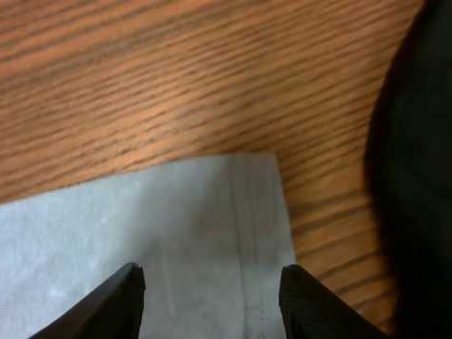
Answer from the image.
Measured sideways from the fingers, the position of the fabric at pixel (x=185, y=217) is 10 mm left.
The along-axis distance from the fingertips to the fabric at pixel (x=185, y=217) works out to 29 mm.
